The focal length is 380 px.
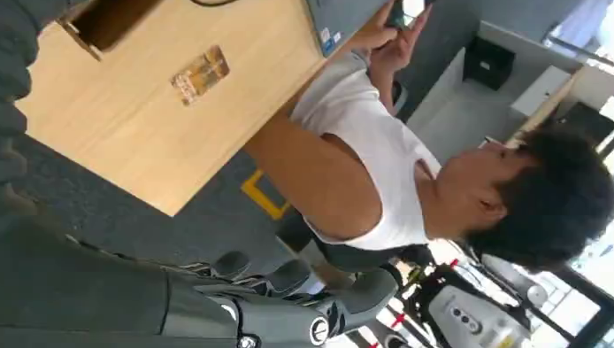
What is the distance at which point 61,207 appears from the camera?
1.354m

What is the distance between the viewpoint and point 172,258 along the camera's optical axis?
2.043 meters

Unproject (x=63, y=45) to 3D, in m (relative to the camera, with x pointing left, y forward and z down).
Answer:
(0.251, 0.381, -0.132)

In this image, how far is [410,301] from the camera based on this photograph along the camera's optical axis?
1.928 meters

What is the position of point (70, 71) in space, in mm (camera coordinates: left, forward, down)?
(256, 399, -111)

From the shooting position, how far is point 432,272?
192.3 centimetres

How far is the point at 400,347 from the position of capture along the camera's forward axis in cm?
179.2

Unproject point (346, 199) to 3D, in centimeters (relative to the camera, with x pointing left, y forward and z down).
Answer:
(-6.4, 63.7, 4.3)

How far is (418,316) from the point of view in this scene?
186.3 centimetres

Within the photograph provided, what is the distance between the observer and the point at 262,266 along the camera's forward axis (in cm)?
299.3

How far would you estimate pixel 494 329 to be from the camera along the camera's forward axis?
1663 mm

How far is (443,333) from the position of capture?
176.0cm
